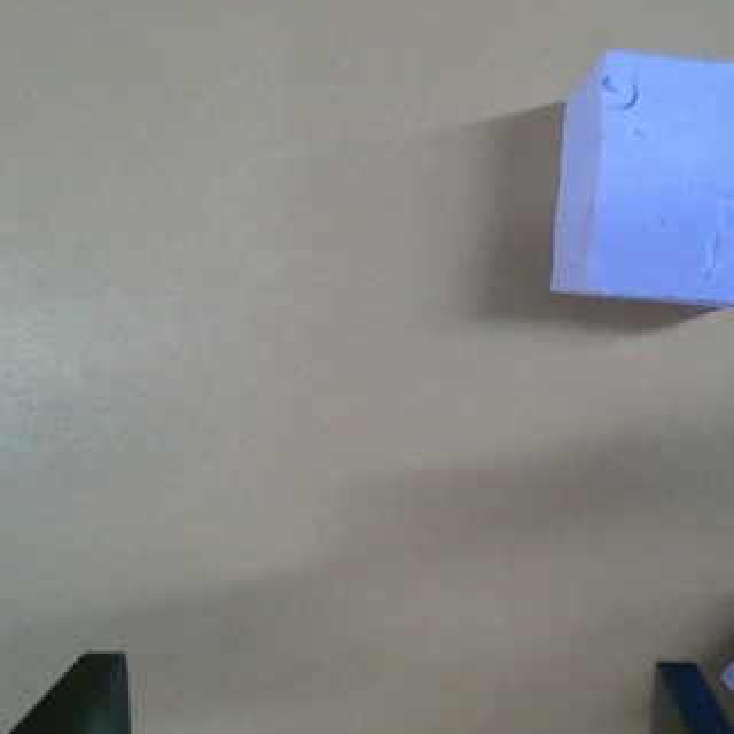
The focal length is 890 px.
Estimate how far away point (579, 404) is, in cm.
29.0
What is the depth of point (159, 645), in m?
0.290
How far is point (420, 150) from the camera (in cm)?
28.2
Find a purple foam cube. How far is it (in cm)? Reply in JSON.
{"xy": [693, 159], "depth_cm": 22.8}
